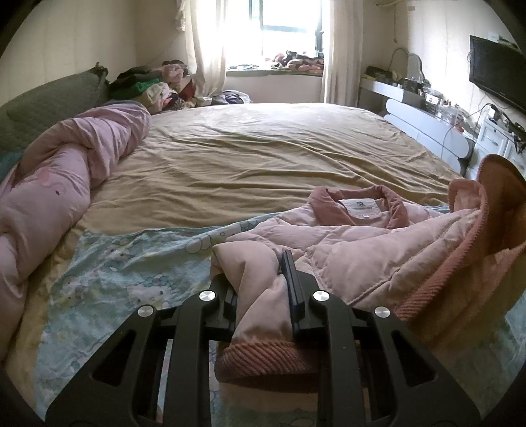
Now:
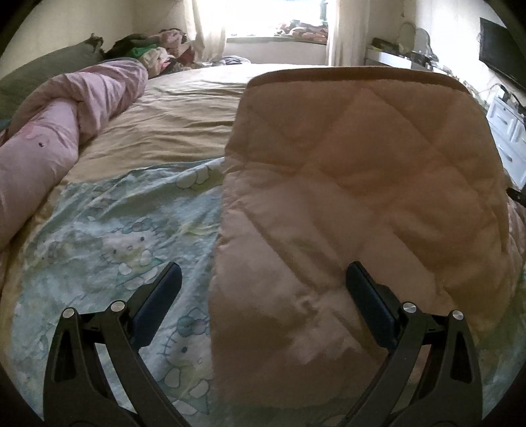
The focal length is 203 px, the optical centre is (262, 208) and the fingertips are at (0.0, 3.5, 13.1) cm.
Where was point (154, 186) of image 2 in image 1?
[167, 249]
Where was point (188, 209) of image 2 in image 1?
[196, 271]
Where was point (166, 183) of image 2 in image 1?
[177, 248]
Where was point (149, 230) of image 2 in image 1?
[166, 286]
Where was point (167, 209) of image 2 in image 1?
[180, 270]
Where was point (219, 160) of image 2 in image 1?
[219, 231]
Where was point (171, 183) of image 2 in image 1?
[181, 248]
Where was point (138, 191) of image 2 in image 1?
[154, 252]
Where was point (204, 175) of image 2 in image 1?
[208, 243]
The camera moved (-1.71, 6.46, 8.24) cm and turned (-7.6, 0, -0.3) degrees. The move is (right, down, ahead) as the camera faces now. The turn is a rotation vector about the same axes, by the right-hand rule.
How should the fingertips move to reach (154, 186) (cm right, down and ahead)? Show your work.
Match in image 1: (167, 249)
Lens distortion: too large to triangulate
Estimated depth ≈ 28.2 cm
Right of the camera ≈ -16.8 cm
Down from the camera ≈ -3.5 cm
From the fingertips = (right, down, depth) − fingertips = (-16.8, -3.5, 28.2) − (0.0, 3.5, 13.1) = (-16.8, -7.0, 15.1) cm
Would the fingertips close on that exact spot? no
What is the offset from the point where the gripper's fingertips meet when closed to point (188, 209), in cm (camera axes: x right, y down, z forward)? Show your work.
Match in image 1: (196, 271)
Lens distortion: too large to triangulate
Estimated depth ≈ 26.1 cm
Right of the camera ≈ -10.0 cm
Down from the camera ≈ 0.0 cm
From the fingertips = (right, down, depth) − fingertips = (-10.0, 0.0, 26.1) − (0.0, 3.5, 13.1) = (-10.0, -3.5, 13.0) cm
Would the fingertips close on that exact spot? no
